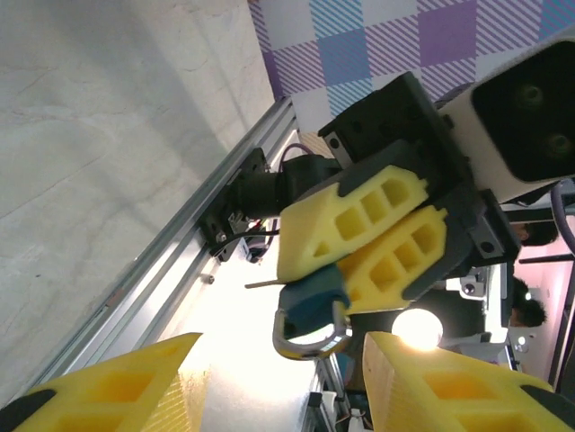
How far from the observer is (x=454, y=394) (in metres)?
0.071

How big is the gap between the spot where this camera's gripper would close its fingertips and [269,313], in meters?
0.492

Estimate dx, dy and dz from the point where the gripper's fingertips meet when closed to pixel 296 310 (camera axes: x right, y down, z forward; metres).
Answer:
(0.003, -0.006, 0.017)

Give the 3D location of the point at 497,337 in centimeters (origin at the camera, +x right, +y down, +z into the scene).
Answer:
(41.9, 23.3, 68.1)

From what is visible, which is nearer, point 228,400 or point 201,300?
point 201,300

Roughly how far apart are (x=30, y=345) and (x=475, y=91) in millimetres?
287

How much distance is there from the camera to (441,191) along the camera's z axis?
0.475 ft

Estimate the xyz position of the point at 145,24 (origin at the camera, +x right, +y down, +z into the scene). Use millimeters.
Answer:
(-134, -189, 344)

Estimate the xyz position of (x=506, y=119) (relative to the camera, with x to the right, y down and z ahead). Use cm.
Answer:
(7.7, -3.4, 12.0)

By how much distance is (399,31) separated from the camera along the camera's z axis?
60.2cm

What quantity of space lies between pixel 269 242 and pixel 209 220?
16.4cm

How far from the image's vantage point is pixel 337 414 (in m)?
0.887

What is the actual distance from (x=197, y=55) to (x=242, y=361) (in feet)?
1.302

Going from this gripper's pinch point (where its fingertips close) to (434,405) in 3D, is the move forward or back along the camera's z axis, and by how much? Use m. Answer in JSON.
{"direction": "back", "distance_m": 0.036}

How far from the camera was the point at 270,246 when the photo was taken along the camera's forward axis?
59.1 cm

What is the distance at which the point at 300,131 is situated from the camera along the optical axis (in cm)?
76.1

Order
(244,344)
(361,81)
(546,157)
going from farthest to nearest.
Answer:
(361,81), (244,344), (546,157)

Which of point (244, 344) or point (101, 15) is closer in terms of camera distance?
point (101, 15)

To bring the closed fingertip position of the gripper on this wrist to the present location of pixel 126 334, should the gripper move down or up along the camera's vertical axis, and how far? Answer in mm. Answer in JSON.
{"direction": "down", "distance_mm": 66}

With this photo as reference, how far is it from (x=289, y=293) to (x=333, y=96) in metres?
0.644

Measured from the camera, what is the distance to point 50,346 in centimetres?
24.1

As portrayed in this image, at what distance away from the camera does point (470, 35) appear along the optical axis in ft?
1.895

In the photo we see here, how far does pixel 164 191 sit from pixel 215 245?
0.096m

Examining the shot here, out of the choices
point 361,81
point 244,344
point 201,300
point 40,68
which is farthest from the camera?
point 361,81

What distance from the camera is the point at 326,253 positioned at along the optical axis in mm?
123

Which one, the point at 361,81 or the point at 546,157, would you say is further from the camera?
the point at 361,81

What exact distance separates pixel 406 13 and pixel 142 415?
0.685 meters
